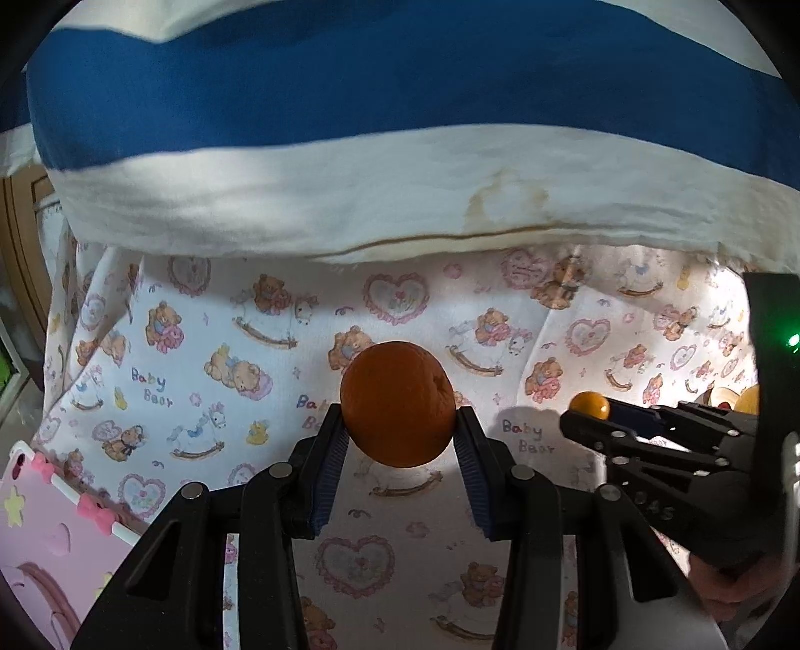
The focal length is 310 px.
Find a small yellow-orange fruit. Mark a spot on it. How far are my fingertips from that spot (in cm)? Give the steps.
Where the fingertips would meet: pixel (397, 413), depth ≈ 13.1 cm
Small yellow-orange fruit: pixel (398, 400), depth ≈ 10.0 cm
Ahead = object depth - fingertip depth = 10.0 - 13.1 = -3.1 cm
Right of the fingertips ≈ 0.0 cm
Down from the fingertips ≈ -1.3 cm
Total distance = √(ahead² + right² + down²) = √((-3.1)² + 0.0² + (-1.3)²) = 3.4 cm
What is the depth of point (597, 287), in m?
0.160
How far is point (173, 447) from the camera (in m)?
0.151
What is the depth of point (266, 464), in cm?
14.8
